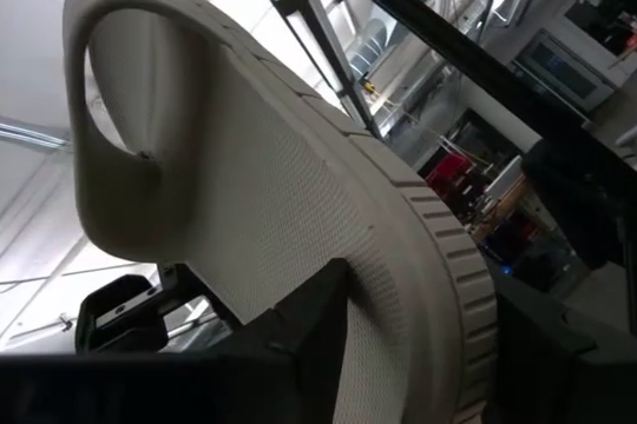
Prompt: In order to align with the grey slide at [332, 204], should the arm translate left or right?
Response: left

